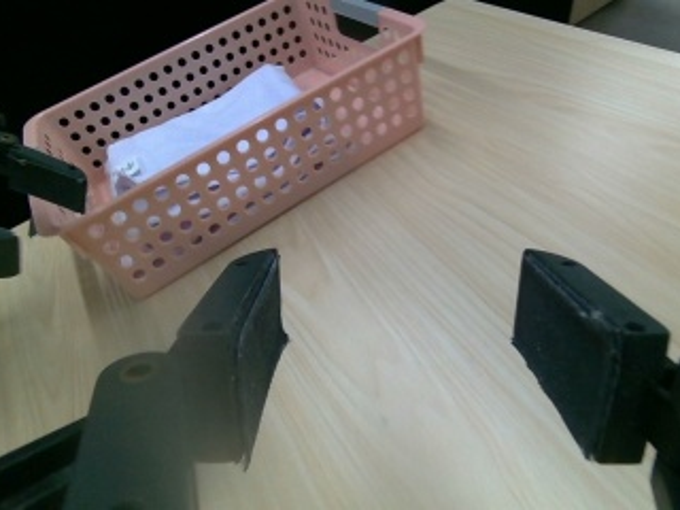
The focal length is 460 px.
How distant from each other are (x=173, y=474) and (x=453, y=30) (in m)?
0.536

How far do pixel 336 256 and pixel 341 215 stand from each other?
4.0 centimetres

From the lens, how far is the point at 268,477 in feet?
0.749

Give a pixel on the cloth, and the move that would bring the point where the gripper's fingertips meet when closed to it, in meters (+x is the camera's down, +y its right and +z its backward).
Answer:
[217, 117], offset (-0.129, -0.122, -0.305)

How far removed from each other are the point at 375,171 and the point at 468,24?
0.250 meters

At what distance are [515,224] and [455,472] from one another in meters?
0.158

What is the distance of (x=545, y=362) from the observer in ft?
0.295

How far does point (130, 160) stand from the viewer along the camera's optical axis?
1.322ft

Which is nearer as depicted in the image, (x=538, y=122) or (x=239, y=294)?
(x=239, y=294)

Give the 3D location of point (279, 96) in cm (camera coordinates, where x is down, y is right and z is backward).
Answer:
(-13.7, -5.2, -40.2)

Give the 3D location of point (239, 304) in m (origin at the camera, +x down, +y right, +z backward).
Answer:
(0.009, -0.017, -0.080)

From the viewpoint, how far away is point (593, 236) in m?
0.268

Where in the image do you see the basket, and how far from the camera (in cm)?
(260,179), 33.9 cm

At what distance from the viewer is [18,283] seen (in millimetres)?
399

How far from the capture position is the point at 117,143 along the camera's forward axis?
43.3cm

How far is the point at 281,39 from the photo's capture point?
484 mm

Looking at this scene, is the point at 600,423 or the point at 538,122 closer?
the point at 600,423

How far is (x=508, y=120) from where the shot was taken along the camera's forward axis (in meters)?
0.365

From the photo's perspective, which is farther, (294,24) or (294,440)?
(294,24)
